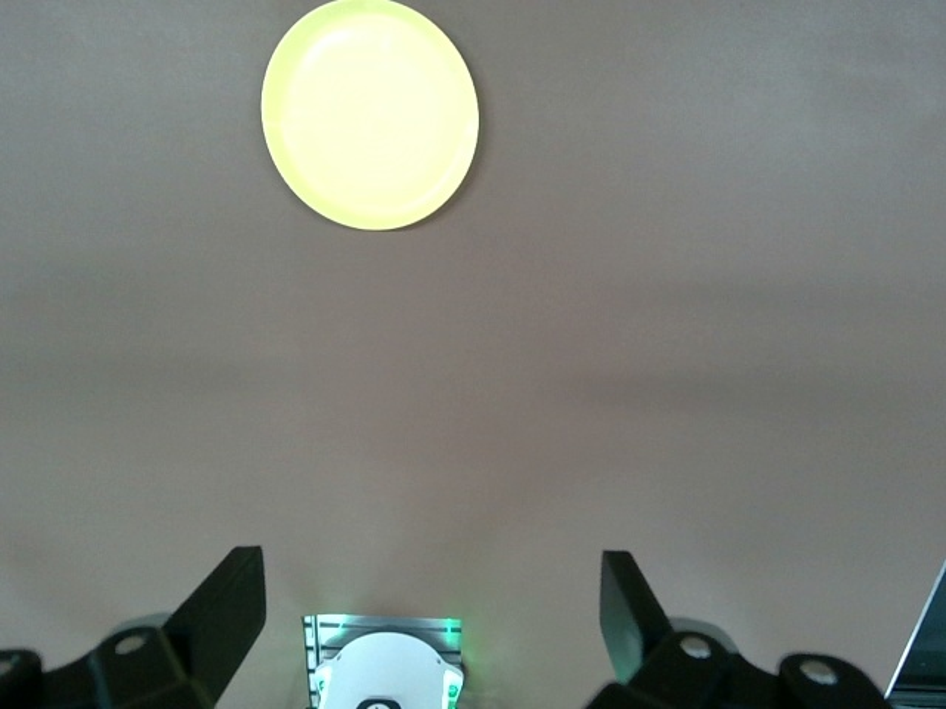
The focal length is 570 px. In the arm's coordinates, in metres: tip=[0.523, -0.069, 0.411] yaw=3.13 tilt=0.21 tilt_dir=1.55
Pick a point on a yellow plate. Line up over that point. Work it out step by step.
Yellow plate: at (370, 95)
Where the gripper would land: (460, 279)
Gap right in the image ≈ -0.075 m
Gap up in the image ≈ 0.165 m
Image right, in the arm's axes = (cos(yaw), sin(yaw)) = (cos(3.13), sin(3.13)) = (-1.000, 0.012)
Image up, in the arm's axes = (-sin(yaw), cos(yaw)) = (-0.012, -1.000)
Move = gap right * image right + gap up * image up = -0.075 * (-1.000, 0.012) + 0.165 * (-0.012, -1.000) = (0.073, -0.166) m
Goal = tip + move = (0.523, -0.069) + (0.073, -0.166) = (0.596, -0.235) m
Distance to move = sqrt(0.073^2 + (-0.166)^2) = 0.181 m
Lined up before the move (within 0.02 m)? 0.181 >= 0.02, so no
